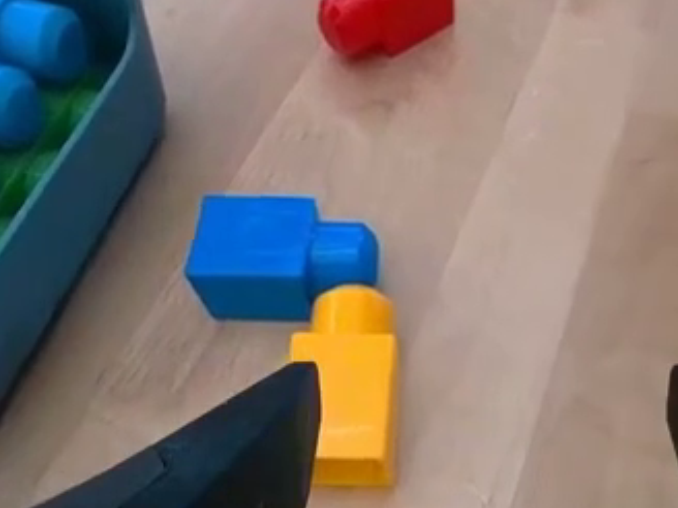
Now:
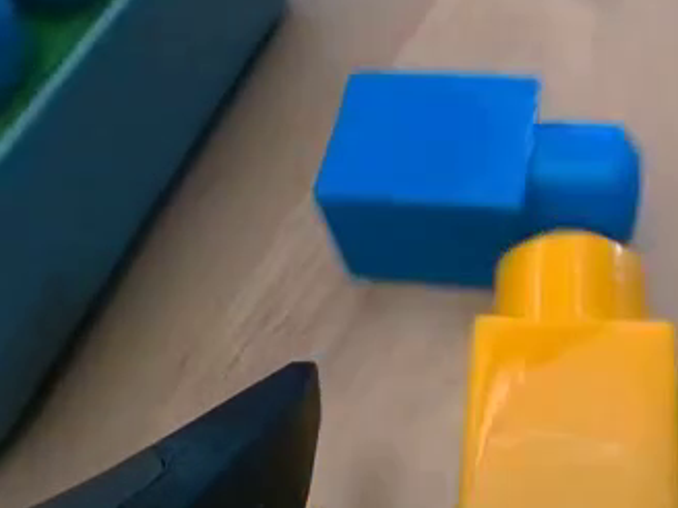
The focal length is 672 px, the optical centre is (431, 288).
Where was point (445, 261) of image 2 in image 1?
[266, 304]
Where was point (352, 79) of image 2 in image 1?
[206, 198]
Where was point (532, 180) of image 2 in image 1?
[310, 258]
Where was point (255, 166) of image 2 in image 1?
[145, 242]
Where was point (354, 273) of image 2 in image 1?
[212, 315]
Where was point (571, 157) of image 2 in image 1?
[332, 246]
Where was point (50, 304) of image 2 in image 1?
[17, 341]
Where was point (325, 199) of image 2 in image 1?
[192, 275]
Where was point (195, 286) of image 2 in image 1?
[108, 324]
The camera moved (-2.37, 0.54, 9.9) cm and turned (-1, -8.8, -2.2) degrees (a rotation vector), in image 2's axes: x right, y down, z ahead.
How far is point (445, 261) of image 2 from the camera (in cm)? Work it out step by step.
Match in image 1: (266, 304)
Lens distortion: small
Without the rotation = (266, 304) rotated by (1, 8.8, 2.2) degrees = (372, 288)
Disparity in x = 372 - 445 = -73 px
Pixels from centre = 372 - 431 = -59 px
Depth = (focal length · move right - pixels from centre · move ahead) / disparity = (672 · (-2.37) - (-59) · 9.9) / (-73) = (-1592.64 - (-584.1)) / (-73) = -1008.54 / (-73) = 13.8 cm
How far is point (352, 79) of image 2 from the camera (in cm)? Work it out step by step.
Match in image 1: (206, 198)
Lens distortion: small
Without the rotation = (206, 198) rotated by (1, 8.8, 2.2) degrees = (319, 183)
Disparity in y = 183 - 79 = 104 px
Pixels from centre = 183 - 288 = -105 px
Depth = (focal length · move down - pixels from centre · move ahead) / disparity = (672 · 0.54 - (-105) · 9.9) / 104 = (362.88 - (-1039.5)) / 104 = 1402.38 / 104 = 13.5 cm
